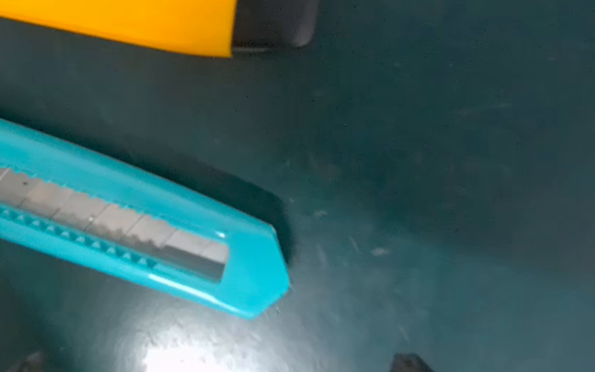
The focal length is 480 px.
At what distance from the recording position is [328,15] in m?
0.123

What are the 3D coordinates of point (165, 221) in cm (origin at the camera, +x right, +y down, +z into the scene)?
(-3.5, 0.8, 12.5)

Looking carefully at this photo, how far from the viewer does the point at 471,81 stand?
0.420 ft

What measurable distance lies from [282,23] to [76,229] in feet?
0.248

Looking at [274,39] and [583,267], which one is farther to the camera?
[583,267]

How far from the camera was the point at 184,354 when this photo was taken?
0.142m

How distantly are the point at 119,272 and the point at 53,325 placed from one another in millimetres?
34

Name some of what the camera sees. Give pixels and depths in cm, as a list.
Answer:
- teal art knife [24,178]: 12.1 cm

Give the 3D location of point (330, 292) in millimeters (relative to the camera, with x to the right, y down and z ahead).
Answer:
(7, 26, 139)

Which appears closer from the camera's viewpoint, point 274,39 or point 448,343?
point 274,39

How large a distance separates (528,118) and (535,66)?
0.012 metres

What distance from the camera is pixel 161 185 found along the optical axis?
12.4 cm

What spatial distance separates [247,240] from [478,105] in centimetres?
6.5

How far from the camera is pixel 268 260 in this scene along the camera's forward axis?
12.8 centimetres

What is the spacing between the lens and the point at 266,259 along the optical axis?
128 millimetres

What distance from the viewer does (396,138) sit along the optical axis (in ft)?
0.428

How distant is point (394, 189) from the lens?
0.437 feet
